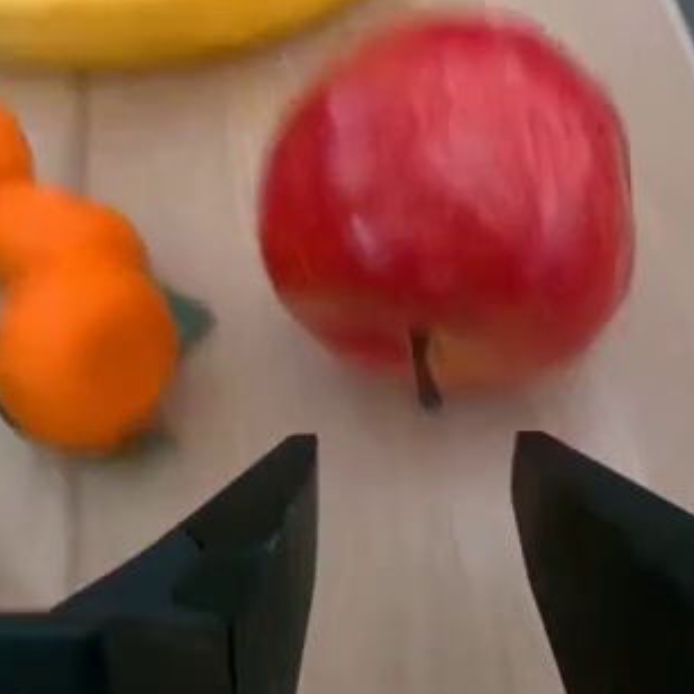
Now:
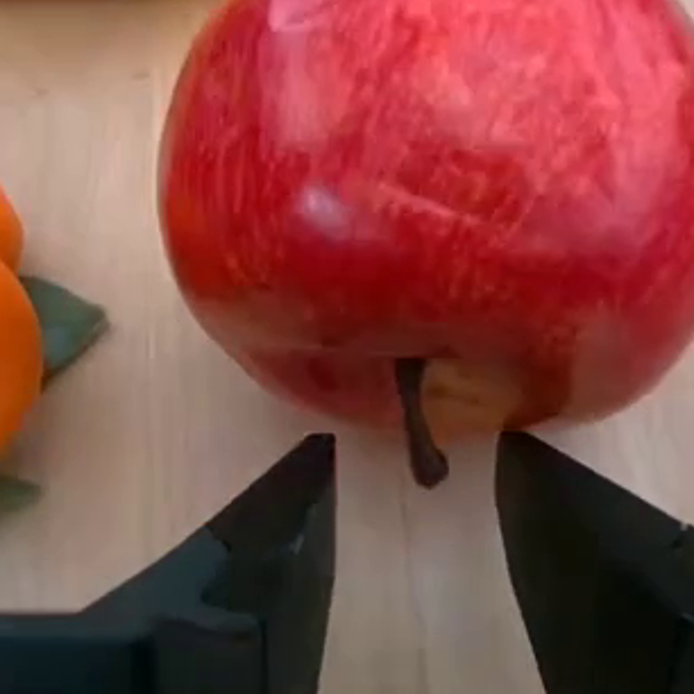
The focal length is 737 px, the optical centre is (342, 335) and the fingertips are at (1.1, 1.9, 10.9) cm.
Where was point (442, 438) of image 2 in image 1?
[441, 382]
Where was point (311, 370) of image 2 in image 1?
[363, 334]
